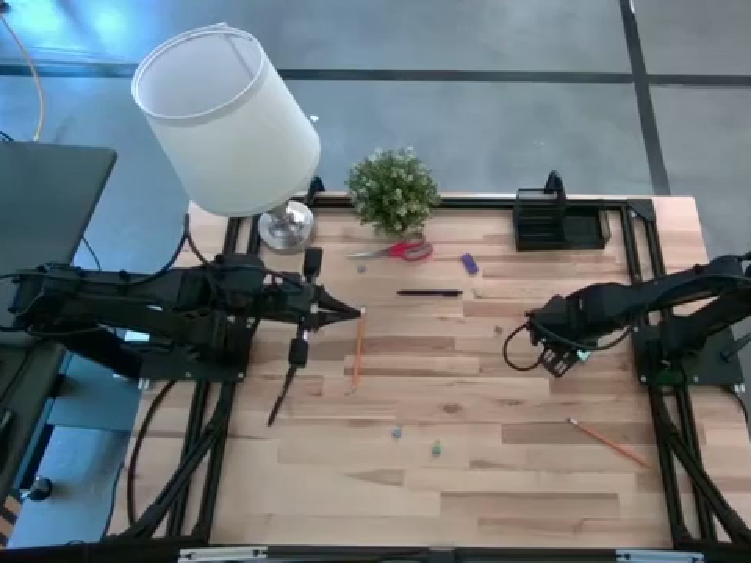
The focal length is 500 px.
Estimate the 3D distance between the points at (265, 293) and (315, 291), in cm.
7.8
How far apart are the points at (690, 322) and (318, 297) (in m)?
0.64
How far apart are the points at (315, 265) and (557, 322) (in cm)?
40.6
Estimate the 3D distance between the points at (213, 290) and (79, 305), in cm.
25.2
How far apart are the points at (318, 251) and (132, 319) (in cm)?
34.5
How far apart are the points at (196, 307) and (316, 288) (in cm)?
17.7
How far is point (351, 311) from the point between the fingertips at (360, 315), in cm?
1.8
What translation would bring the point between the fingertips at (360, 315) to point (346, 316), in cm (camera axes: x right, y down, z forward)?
-2.0, 0.1, -1.6
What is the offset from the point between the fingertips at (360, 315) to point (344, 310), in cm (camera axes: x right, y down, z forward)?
-2.3, -0.9, -1.4
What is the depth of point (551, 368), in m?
0.92
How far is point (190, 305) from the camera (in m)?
0.72
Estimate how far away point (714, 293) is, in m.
0.69
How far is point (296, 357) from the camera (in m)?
0.75
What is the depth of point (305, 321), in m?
0.77
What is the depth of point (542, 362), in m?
0.93
